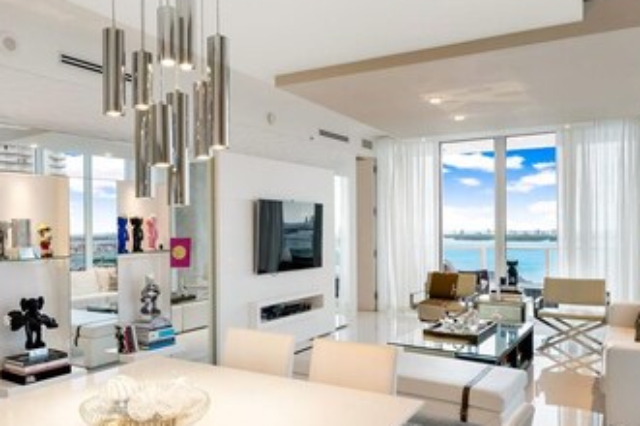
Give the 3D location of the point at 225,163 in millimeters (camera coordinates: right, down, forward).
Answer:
(-950, -477, 5261)

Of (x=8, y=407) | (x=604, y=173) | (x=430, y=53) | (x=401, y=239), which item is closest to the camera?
(x=8, y=407)

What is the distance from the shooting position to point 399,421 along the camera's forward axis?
200cm

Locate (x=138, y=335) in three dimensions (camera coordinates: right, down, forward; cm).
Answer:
(-152, 102, 435)

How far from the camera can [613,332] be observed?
574 cm

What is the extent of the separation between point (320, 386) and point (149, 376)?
841 mm

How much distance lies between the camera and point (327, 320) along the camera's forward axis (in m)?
7.03

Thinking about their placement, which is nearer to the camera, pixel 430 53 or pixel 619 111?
pixel 430 53

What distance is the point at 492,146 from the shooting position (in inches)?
335

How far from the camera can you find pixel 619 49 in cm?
410

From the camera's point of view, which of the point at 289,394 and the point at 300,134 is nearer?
the point at 289,394

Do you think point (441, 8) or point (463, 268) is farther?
point (463, 268)

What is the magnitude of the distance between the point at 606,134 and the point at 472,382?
206 inches

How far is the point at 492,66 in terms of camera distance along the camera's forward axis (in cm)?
445

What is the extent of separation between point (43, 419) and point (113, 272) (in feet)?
7.98

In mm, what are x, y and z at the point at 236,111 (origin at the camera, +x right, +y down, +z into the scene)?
(-886, -1045, 5595)

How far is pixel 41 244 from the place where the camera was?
3644 mm

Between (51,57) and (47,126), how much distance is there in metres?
0.50

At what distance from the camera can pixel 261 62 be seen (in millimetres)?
4518

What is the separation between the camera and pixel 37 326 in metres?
3.57

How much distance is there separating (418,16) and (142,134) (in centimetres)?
229

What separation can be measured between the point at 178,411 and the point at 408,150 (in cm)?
736

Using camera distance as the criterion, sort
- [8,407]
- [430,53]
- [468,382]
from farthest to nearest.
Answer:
[430,53]
[468,382]
[8,407]
